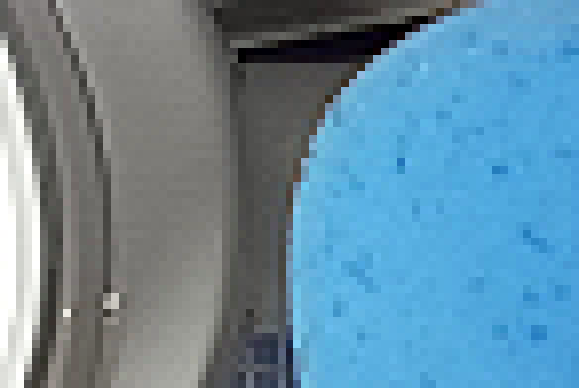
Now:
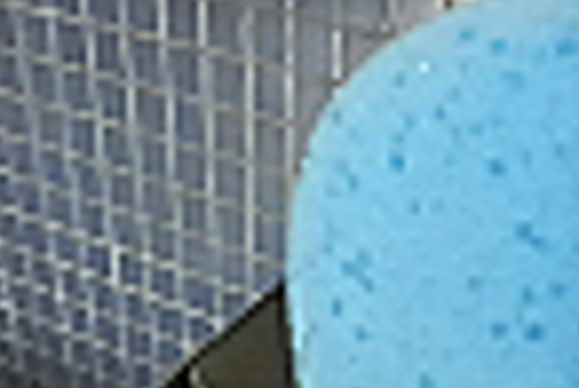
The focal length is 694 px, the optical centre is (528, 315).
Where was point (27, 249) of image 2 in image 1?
out of view
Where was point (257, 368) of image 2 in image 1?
out of view
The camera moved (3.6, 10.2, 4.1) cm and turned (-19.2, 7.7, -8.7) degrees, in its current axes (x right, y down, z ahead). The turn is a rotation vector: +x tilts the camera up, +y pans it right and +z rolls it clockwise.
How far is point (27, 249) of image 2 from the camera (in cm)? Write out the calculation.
Same point in image 1: out of view, so can't triangulate
Depth ≈ 92.0 cm
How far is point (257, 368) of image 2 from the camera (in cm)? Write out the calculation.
Same point in image 1: out of view, so can't triangulate
Depth ≈ 50.2 cm
